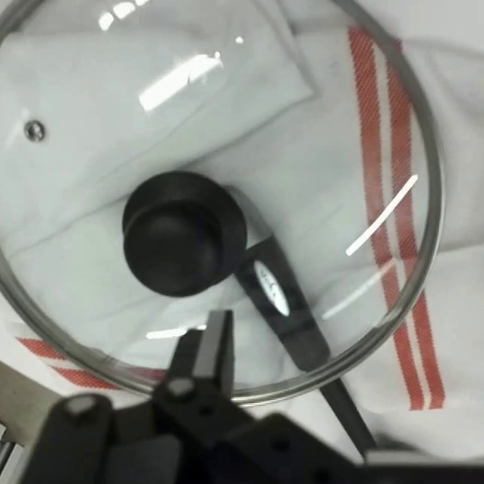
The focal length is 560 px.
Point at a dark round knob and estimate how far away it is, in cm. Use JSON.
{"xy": [185, 230], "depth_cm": 23.5}
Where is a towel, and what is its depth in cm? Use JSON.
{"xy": [327, 159], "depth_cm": 27.3}
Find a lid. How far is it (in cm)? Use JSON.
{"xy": [199, 152], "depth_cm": 25.6}
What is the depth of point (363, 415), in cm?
38.8
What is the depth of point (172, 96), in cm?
24.6
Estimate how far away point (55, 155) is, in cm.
26.2
